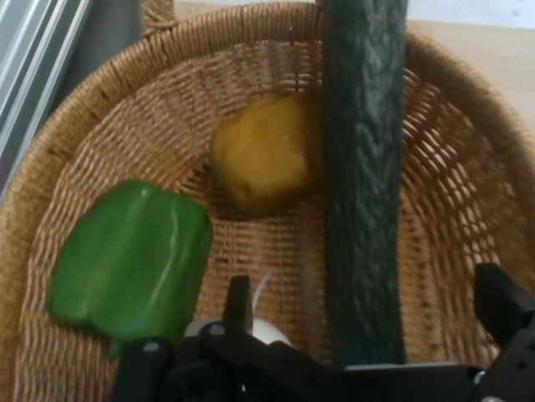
If the arm picks up the yellow-brown round fruit located at (263, 156) and sets it down on the cucumber, is its sideways motion in the image rightward?
=> yes
If the camera photo were rotated 180 degrees, which side of the cucumber would the green pepper located at (134, 260) appear on: right or left?
=> right
If pixel rows were numbered from the bottom of the photo upward, which of the cucumber or the green pepper located at (134, 260) would sit on a higher-numbered row?
=> the cucumber
If the yellow-brown round fruit located at (263, 156) were pushed straight toward the green pepper located at (134, 260), which way would it move from the camera's view, right or left?
=> left
